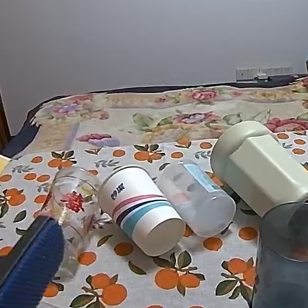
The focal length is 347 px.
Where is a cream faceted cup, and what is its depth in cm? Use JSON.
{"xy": [267, 172], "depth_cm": 36.3}
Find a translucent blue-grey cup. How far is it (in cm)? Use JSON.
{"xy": [295, 267], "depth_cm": 21.4}
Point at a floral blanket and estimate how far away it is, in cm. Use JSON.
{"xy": [195, 109], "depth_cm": 140.4}
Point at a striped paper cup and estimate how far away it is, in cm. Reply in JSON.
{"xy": [142, 208], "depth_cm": 33.2}
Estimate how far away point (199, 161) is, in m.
0.52
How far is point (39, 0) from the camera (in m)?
2.01
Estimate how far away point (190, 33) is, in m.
2.29
